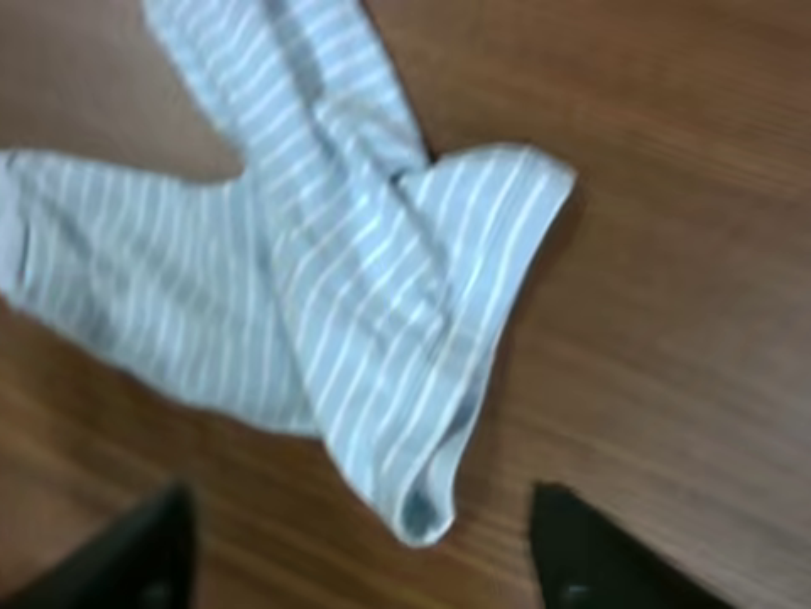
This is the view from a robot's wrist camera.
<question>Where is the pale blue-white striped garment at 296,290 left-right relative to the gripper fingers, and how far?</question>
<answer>3.7cm to the left</answer>
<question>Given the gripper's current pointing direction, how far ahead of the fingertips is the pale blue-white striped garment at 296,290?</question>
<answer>16.0cm</answer>
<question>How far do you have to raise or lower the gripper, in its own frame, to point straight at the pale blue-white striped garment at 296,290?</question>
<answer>2.8cm down</answer>
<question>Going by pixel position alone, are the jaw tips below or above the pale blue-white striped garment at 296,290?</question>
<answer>below</answer>
